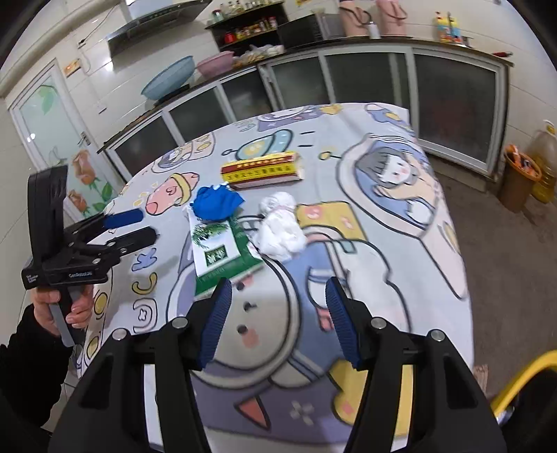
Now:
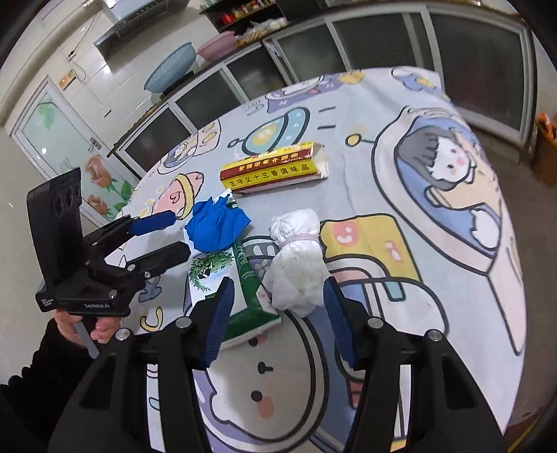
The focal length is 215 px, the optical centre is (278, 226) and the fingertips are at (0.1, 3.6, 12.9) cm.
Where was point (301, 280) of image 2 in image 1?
[282, 234]
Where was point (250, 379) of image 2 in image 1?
[236, 317]
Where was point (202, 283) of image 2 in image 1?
[202, 243]
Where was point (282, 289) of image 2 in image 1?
[268, 239]
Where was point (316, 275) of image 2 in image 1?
[293, 231]
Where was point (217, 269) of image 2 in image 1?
[214, 235]
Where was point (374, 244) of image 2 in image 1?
[333, 219]
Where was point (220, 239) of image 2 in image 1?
[221, 211]
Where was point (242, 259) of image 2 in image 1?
[236, 225]
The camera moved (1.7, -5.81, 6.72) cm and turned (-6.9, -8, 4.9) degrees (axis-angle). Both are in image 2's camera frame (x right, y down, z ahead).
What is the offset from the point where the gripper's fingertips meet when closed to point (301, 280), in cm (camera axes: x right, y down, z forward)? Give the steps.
Same point in image 1: (282, 234)
Lens distortion: small
With the camera's turn undone = (282, 234) rotated by (6.9, 8, -4.9) degrees = (312, 206)
Parallax in y = 206 - 280 = -74 px
Pixels from centre = 206 - 226 = -20 px
Depth = (focal length · move down - pixels from centre · move ahead) / parallax = (215 · (-5.81) - (-20) · 6.72) / (-74) = (-1249.15 - (-134.4)) / (-74) = -1114.75 / (-74) = 15.1 cm
Right of the camera = (x - centre x) · depth / focal length = (301 - 278) · 15.1 / 215 = 1.6 cm
Down from the camera = (y - centre y) · depth / focal length = (280 - 226) · 15.1 / 215 = 3.8 cm
Offset = (right, down, depth) - fingertips = (1.6, 3.8, 15.1) - (0.1, 3.6, 12.9) = (1.5, 0.2, 2.2) cm
Would the fingertips close on that exact spot? no
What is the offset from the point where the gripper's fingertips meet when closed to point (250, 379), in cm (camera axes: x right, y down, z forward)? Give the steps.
Same point in image 1: (236, 317)
Lens distortion: too large to triangulate
Depth by eye ≈ 14.1 cm
Right of the camera ≈ -2.3 cm
Down from the camera ≈ 12.5 cm
Offset = (right, down, depth) - fingertips = (-2.3, 12.5, 14.1) - (0.1, 3.6, 12.9) = (-2.4, 8.9, 1.2) cm
Would the fingertips close on that exact spot? no
